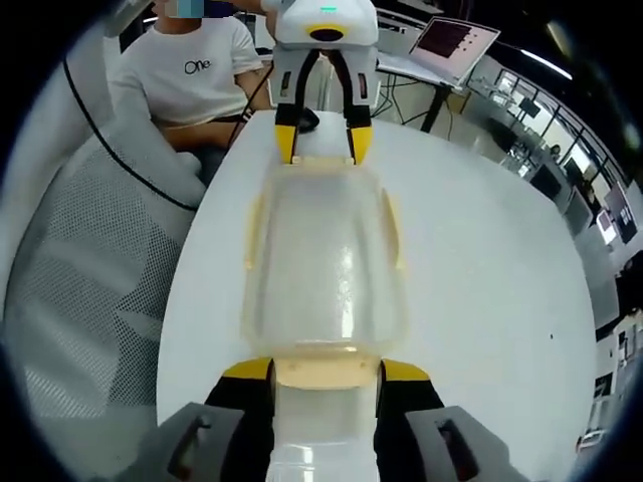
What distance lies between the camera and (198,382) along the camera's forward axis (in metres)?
0.145

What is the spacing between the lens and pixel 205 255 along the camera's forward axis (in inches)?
8.06

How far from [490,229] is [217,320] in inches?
16.39

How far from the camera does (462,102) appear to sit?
2.662m

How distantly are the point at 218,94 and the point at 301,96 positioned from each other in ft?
1.748

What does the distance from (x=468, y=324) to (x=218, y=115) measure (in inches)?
30.27

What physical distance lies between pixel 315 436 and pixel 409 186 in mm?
338

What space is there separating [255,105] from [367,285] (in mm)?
656

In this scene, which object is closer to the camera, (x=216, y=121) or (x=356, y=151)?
(x=356, y=151)

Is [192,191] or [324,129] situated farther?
[324,129]

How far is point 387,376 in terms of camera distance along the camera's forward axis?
88 mm

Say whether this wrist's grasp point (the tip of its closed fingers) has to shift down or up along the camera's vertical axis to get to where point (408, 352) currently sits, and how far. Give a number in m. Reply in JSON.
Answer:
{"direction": "down", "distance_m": 0.038}

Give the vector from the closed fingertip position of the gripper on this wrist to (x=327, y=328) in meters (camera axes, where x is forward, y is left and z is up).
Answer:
(0.020, 0.008, 0.003)

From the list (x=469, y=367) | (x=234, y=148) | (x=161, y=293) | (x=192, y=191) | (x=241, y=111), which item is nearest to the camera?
(x=469, y=367)

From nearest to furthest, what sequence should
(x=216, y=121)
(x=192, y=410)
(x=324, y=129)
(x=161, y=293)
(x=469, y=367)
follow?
(x=192, y=410) < (x=469, y=367) < (x=161, y=293) < (x=324, y=129) < (x=216, y=121)

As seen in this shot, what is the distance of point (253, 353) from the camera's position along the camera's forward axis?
166mm

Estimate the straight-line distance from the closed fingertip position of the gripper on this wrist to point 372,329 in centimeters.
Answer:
6.3

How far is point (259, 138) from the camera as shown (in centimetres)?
31.8

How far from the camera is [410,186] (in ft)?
0.962

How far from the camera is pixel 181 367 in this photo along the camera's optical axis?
148mm

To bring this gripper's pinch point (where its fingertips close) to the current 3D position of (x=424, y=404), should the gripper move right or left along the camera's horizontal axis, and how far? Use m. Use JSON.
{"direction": "right", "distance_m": 0.027}

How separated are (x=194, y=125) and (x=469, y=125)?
14.905 feet

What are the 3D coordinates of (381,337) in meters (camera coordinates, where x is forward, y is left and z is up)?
(0.180, -0.054, -0.074)

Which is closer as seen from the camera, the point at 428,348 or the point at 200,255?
the point at 428,348

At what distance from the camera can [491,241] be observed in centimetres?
26.6

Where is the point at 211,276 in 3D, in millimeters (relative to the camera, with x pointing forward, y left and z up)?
(195, 113, -20)

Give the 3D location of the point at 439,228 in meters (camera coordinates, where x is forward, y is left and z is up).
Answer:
(0.259, -0.161, 0.040)
